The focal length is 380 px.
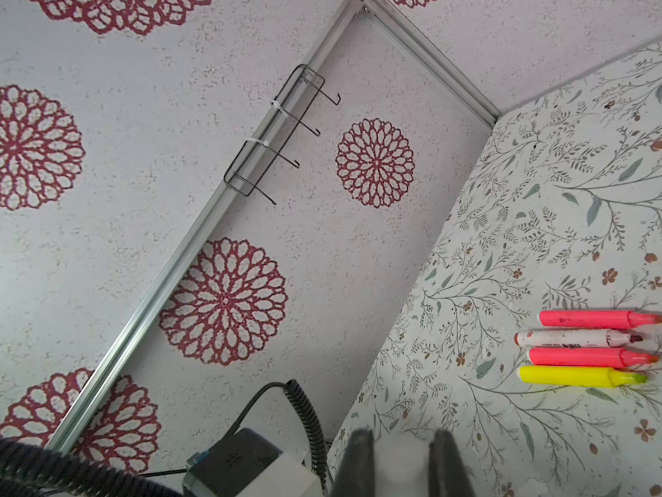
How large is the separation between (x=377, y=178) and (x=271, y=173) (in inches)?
8.13

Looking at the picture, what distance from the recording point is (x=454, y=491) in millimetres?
69

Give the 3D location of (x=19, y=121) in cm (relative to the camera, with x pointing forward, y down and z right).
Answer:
(64.6, -17.6, -44.4)

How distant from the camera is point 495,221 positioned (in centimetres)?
55.0

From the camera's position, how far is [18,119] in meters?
0.647

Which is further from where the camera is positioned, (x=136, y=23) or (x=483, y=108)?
(x=483, y=108)

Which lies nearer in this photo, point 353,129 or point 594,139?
point 594,139

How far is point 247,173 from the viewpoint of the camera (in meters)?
0.685

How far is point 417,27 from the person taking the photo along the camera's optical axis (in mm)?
732

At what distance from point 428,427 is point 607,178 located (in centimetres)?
35.6

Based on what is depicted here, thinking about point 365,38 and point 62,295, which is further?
point 365,38

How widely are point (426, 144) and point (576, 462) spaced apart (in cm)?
63.2

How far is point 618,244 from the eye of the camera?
1.074 ft

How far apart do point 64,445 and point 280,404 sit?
0.309 m

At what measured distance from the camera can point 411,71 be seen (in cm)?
77.0

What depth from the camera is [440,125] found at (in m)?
0.788

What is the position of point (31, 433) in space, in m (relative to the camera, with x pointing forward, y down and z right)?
(0.668, 0.258, -0.434)

